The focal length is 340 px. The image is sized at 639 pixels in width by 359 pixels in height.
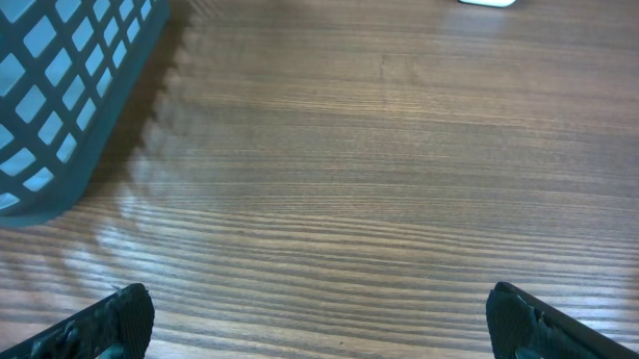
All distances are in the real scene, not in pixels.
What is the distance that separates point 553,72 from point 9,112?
0.52 m

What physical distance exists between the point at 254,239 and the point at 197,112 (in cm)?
15.0

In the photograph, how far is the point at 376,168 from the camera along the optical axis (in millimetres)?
314

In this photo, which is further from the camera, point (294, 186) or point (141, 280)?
point (294, 186)

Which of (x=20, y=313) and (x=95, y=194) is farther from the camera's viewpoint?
(x=95, y=194)

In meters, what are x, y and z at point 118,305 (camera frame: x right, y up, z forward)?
(-0.049, -0.030, 0.081)

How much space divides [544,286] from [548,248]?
3.6cm

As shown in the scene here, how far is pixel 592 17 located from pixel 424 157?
0.39 meters

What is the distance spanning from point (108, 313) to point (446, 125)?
0.34 m

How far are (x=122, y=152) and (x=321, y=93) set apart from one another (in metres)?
0.20

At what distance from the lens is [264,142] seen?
1.055 ft

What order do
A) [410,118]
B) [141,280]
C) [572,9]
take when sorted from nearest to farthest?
[141,280] < [410,118] < [572,9]

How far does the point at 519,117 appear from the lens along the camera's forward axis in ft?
1.19

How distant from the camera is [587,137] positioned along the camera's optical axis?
0.35m

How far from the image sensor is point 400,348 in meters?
0.23

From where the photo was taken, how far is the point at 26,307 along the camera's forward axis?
232 millimetres

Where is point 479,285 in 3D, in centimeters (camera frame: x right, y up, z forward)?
(12.5, -8.3, 26.1)

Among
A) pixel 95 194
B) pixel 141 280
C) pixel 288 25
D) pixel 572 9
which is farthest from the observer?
pixel 572 9

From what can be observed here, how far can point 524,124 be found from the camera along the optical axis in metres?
0.36

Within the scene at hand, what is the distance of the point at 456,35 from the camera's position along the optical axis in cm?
43.4

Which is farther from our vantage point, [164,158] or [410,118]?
[410,118]

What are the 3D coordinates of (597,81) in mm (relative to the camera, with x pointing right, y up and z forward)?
(338, 119, 404)

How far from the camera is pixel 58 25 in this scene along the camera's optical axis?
0.710 feet
